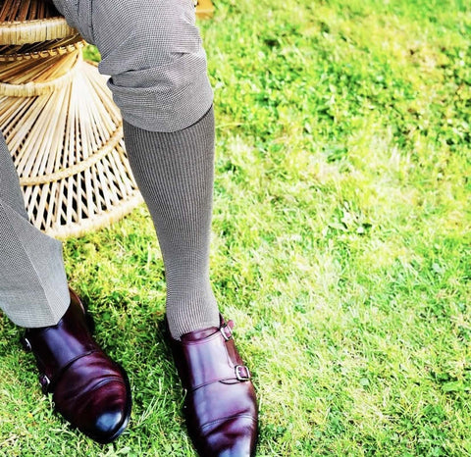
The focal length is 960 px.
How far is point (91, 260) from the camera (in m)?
1.588
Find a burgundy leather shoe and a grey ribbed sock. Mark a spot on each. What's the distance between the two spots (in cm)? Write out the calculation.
Burgundy leather shoe: at (81, 375), depth ≈ 137.1 cm
Grey ribbed sock: at (181, 214), depth ≈ 130.6 cm
Gap in the image plane ≈ 27.0 cm
Depth gap = 137.1 − 130.6 = 6.5 cm
Total distance = √(gap in the image plane² + depth gap²) = √(27.0² + 6.5²) = 27.8 cm
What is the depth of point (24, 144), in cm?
163.0
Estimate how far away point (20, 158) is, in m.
1.623
